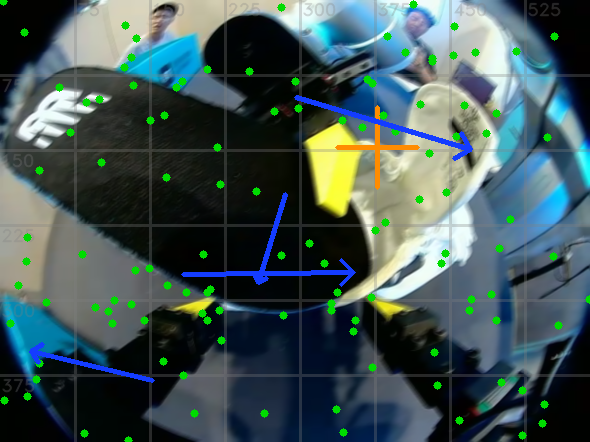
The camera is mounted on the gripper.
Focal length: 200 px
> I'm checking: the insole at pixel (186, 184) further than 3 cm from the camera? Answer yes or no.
Yes
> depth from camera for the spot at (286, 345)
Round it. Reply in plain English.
From where the picture was taken, the spot at (286, 345) is about 15 cm away.
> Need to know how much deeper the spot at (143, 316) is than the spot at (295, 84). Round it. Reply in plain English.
The distance from the camera to the spot at (143, 316) exceeds that to the spot at (295, 84) by 4 cm.
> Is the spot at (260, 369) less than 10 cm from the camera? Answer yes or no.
No
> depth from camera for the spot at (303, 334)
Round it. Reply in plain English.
The picture puts the spot at (303, 334) at a depth of 16 cm.
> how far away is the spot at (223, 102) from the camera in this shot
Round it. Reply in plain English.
The spot at (223, 102) has a depth from the camera of 30 cm.
